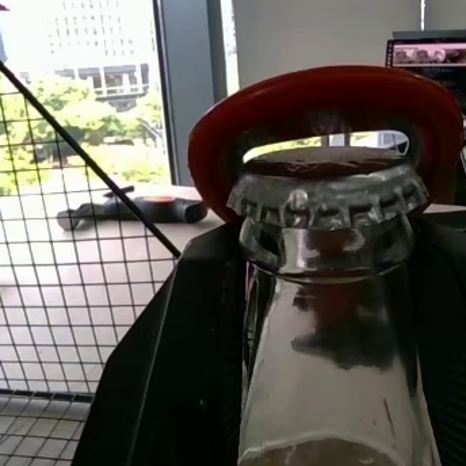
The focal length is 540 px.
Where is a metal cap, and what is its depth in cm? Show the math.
Pixel: (304, 187)
Edge pixels: (233, 188), (426, 188)
Size in pixels = 426 - 233 = 193 px
True size ≈ 3.0 cm
Distance from the camera = focal length · true size / size in pixels = 540 · 3.0 / 193 = 8.4 cm
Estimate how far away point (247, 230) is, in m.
0.087
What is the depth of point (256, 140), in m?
0.084
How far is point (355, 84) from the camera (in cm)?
7.7
